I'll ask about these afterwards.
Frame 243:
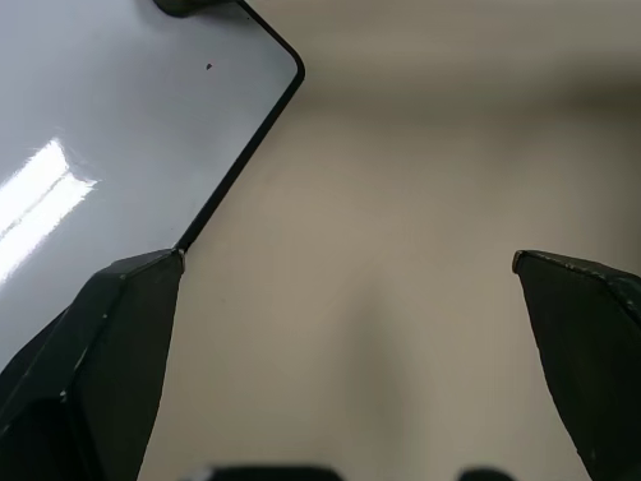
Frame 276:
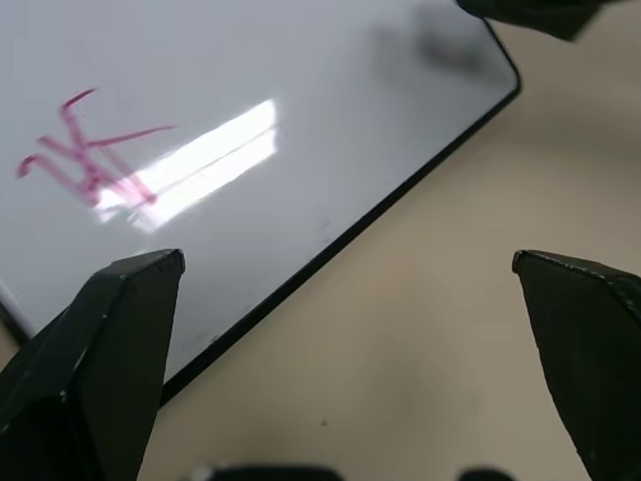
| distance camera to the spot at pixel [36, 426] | 0.06m |
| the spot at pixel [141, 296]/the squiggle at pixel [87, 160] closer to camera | the spot at pixel [141, 296] |
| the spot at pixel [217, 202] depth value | 0.17m |
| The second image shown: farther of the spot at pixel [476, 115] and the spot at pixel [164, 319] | the spot at pixel [476, 115] |
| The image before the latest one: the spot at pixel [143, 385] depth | 0.08m |
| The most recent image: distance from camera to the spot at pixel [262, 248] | 0.17m |
